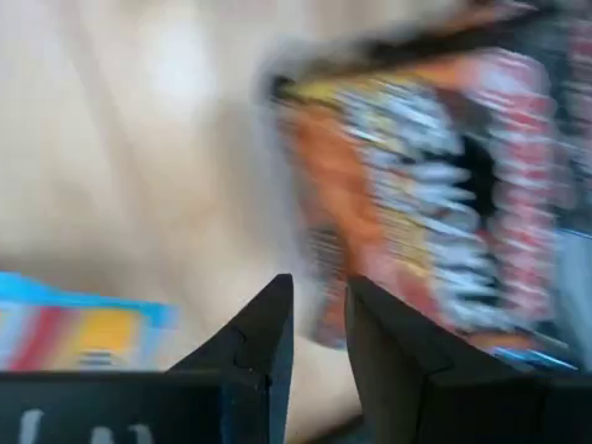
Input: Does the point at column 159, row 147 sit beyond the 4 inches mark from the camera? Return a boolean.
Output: True
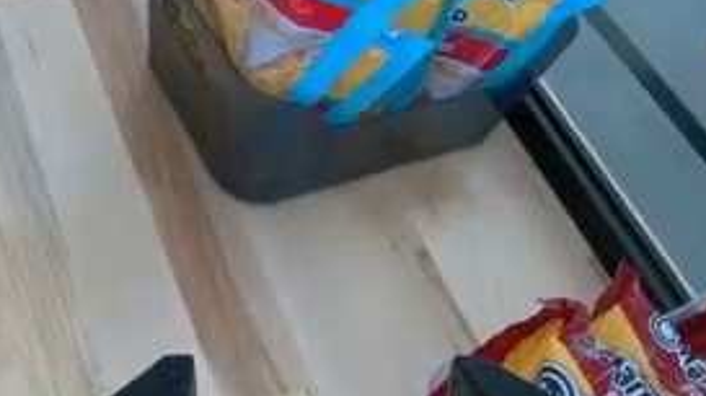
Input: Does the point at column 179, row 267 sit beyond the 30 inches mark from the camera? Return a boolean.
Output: False
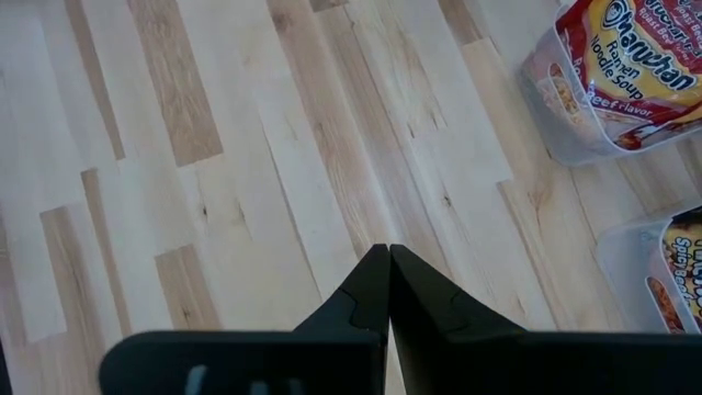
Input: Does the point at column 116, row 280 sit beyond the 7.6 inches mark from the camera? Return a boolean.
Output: True
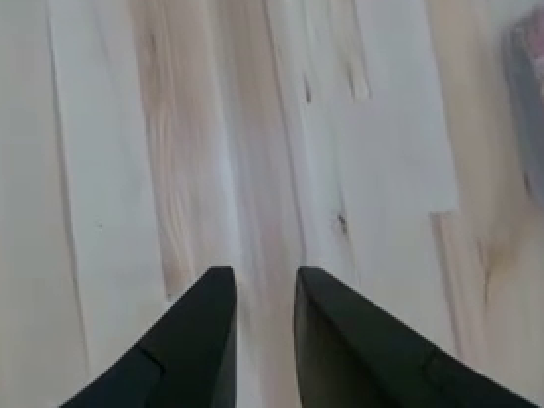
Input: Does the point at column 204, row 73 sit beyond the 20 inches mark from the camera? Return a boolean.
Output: False
